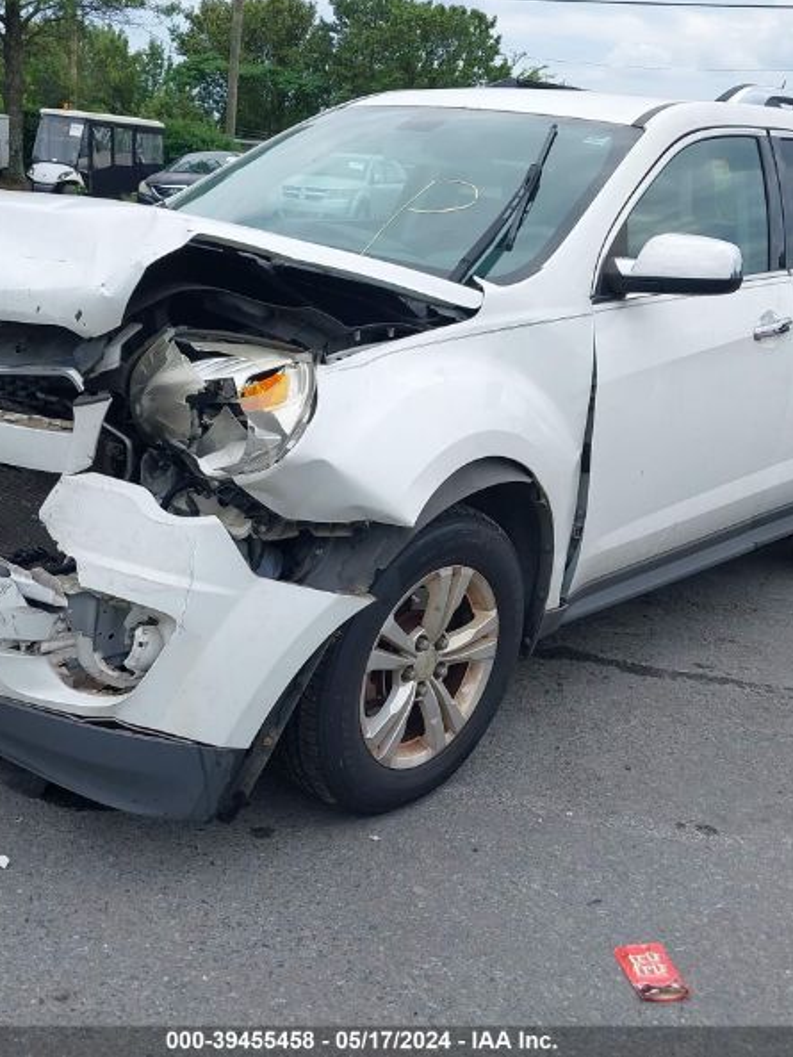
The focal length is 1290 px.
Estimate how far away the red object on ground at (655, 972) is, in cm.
285.0
